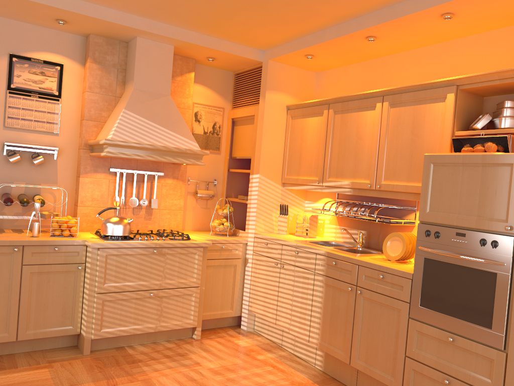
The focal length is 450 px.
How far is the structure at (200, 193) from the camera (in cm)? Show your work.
Endpoints: (188, 183), (217, 183)
Actual span ~ 30.4 cm
Span in the image = 217 - 188 = 29 px
Distance from the camera = focal length * actual span / span in the image = 450 * 30.4 / 29 = 471.7 cm
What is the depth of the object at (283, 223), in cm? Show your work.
Endpoints: (283, 215), (283, 234)
Actual span ~ 18.9 cm
Span in the image = 234 - 215 = 19 px
Distance from the camera = focal length * actual span / span in the image = 450 * 18.9 / 19 = 447.6 cm
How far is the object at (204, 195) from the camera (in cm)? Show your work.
Endpoints: (195, 194), (214, 195)
Actual span ~ 20.1 cm
Span in the image = sqrt((214 - 195)**2 + (195 - 194)**2) = 19 px
Distance from the camera = focal length * actual span / span in the image = 450 * 20.1 / 19 = 476.1 cm
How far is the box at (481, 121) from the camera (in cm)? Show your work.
Endpoints: (470, 130), (488, 113)
Actual span ~ 15.6 cm
Span in the image = sqrt((488 - 470)**2 + (130 - 113)**2) = 25 px
Distance from the camera = focal length * actual span / span in the image = 450 * 15.6 / 25 = 280.8 cm
